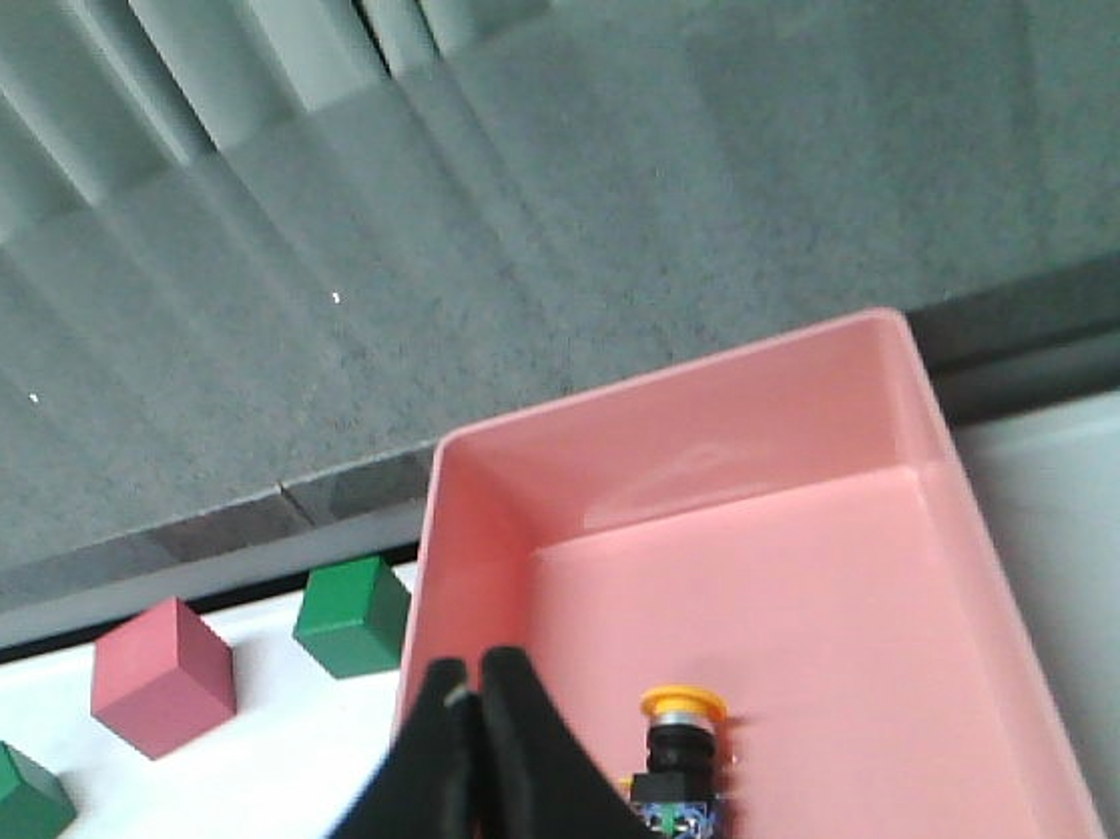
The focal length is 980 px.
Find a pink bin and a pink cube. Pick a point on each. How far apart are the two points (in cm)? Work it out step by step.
Pink bin: at (747, 522), depth ≈ 51.8 cm
Pink cube: at (163, 691), depth ≈ 57.1 cm
Offset in the image plane ≈ 33.9 cm
Depth offset = 57.1 - 51.8 = 5.3 cm
Total distance = sqrt(offset in the image plane^2 + depth offset^2) = sqrt(33.9^2 + 5.3^2) = 34.3 cm
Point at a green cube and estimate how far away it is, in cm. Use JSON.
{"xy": [7, 807], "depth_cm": 56.4}
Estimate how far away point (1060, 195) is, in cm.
45.5
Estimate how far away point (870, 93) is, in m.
0.589
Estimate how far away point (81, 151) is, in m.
1.107
